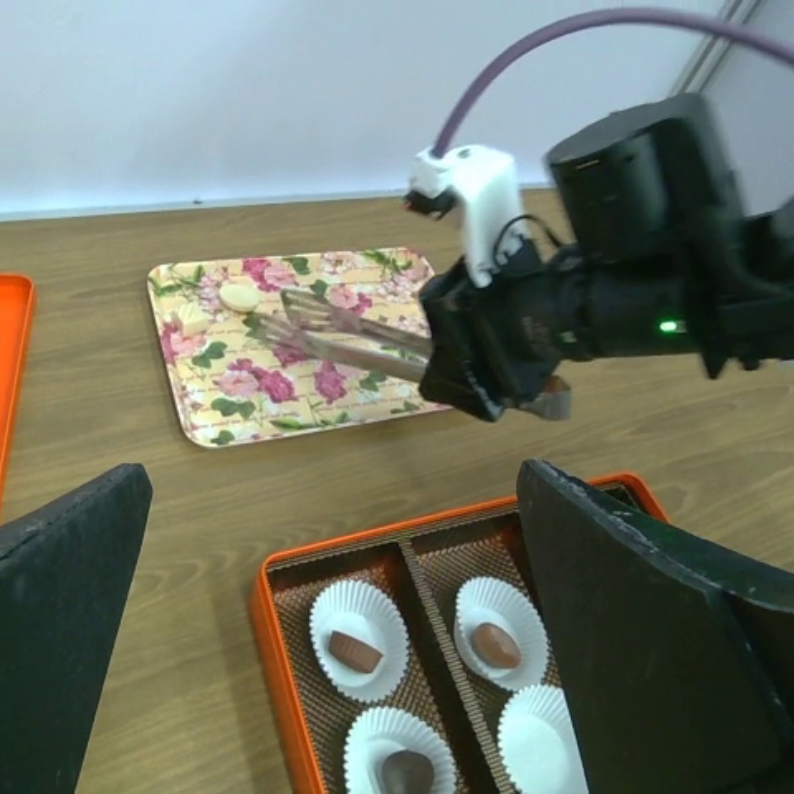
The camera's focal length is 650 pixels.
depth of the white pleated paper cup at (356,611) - 18 in.
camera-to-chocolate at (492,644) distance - 18 in.
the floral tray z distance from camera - 22 in.
